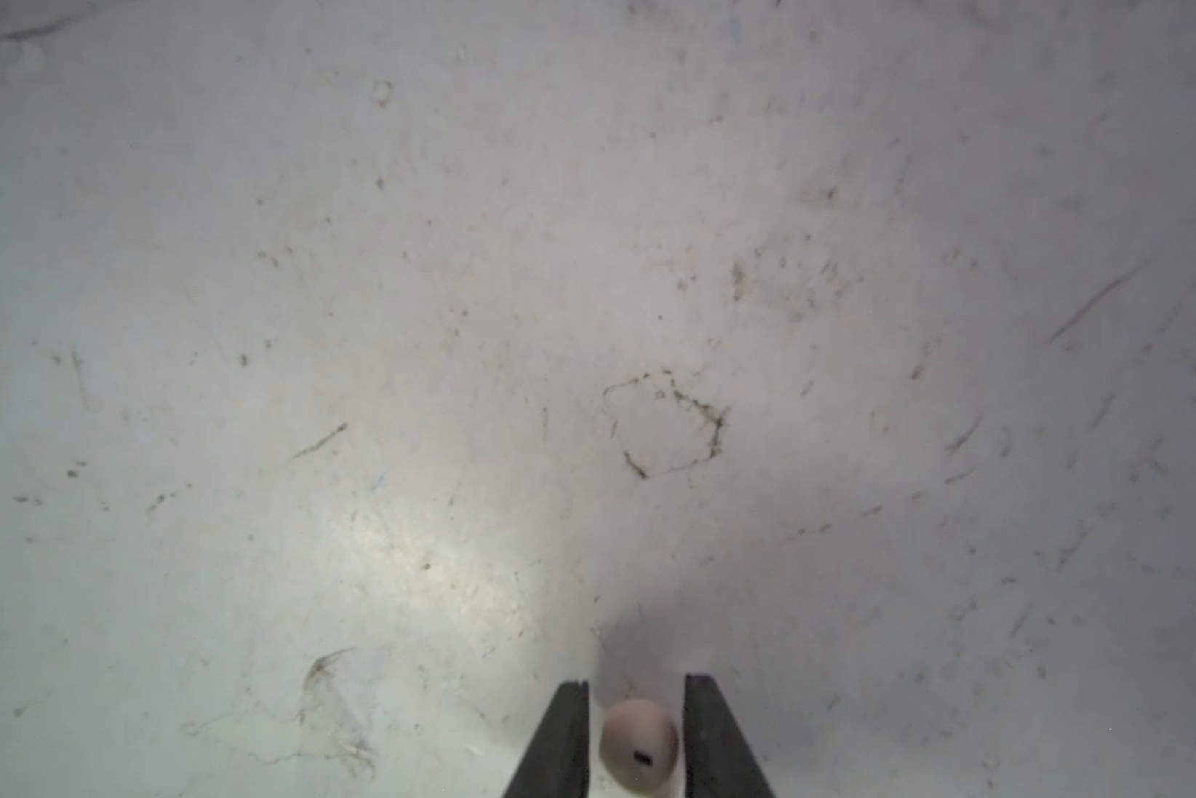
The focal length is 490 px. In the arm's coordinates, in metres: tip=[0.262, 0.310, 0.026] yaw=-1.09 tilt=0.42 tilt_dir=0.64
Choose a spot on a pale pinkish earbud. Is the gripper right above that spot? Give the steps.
Pale pinkish earbud: pixel (657, 751)
Where the gripper would land: (638, 678)
Offset right in the picture ≈ 0.005 m
Offset up in the picture ≈ -0.007 m
Picture right, in the arm's axes = (cos(yaw), sin(yaw)) = (cos(-1.09), sin(-1.09)) = (0.462, -0.887)
Picture up, in the arm's axes = (-sin(yaw), cos(yaw)) = (0.887, 0.462)
Move = offset right × picture right + offset up × picture up = 0.005 × (0.462, -0.887) + (-0.007) × (0.887, 0.462) = (-0.004, -0.008) m
Goal = tip + move = (0.262, 0.310) + (-0.004, -0.008) = (0.258, 0.302) m
Distance to move = √((-0.004)² + (-0.008)²) = 0.009 m
Lined up (within 0.02 m)? 0.009 < 0.02, so yes
